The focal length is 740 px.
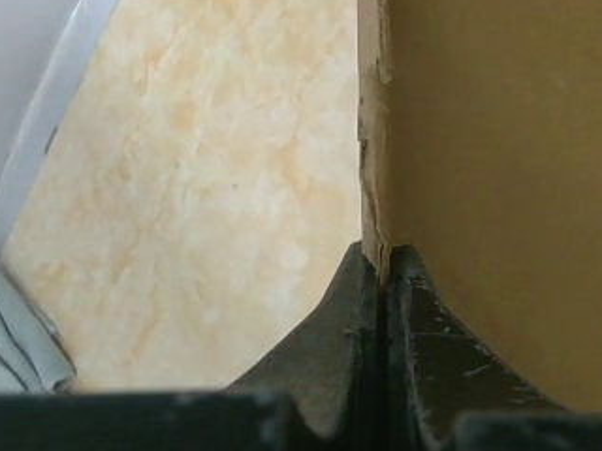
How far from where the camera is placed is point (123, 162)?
544mm

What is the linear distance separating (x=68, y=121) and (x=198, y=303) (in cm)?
20.2

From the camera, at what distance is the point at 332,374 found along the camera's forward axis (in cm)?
8.6

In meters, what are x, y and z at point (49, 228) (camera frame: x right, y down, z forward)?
(-0.198, 0.001, 0.612)

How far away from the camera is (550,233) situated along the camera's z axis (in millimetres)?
223

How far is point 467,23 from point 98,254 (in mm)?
407

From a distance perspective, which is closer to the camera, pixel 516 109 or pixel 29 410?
pixel 29 410

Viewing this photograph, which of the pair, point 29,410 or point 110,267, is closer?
point 29,410

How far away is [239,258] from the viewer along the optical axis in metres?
0.46

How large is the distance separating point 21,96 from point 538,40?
19.25 inches

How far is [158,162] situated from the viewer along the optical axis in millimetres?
516

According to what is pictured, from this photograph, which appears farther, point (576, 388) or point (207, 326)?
point (207, 326)

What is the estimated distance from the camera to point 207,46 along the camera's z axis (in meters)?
0.48

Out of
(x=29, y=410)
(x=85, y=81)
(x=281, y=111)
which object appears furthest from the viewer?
(x=85, y=81)

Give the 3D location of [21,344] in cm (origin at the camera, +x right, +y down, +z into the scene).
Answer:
(-21.2, 9.0, 60.0)

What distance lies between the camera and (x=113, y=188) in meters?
0.55

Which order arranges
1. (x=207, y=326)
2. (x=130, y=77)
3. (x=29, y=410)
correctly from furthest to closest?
1. (x=130, y=77)
2. (x=207, y=326)
3. (x=29, y=410)

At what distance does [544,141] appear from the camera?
225 mm

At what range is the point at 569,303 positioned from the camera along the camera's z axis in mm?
223

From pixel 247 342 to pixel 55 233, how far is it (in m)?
0.23

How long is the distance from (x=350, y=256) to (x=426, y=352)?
5.0cm

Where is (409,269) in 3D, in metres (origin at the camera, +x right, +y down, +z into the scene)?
(0.019, 0.008, 0.129)

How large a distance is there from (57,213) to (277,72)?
257 millimetres
